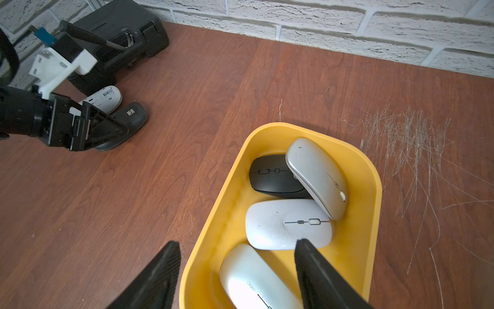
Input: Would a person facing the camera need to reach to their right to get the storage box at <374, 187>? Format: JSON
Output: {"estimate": "no"}
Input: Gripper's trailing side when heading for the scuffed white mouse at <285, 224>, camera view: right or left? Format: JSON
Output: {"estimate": "left"}
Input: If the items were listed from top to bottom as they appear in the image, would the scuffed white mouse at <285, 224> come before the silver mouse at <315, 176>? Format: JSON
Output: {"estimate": "no"}
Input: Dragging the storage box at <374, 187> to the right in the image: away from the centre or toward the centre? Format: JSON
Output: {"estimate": "away from the centre"}
